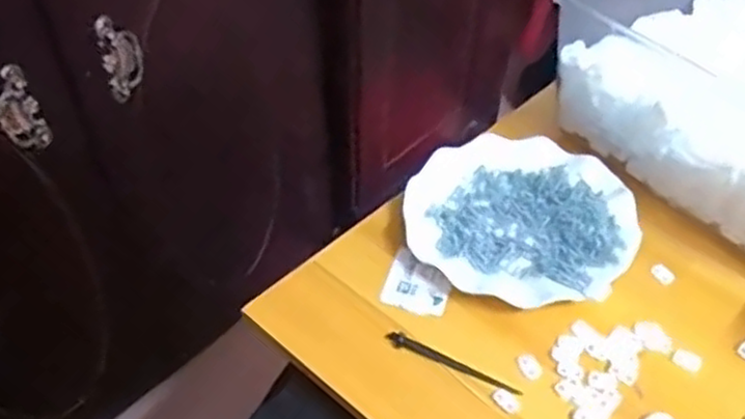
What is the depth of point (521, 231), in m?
0.61
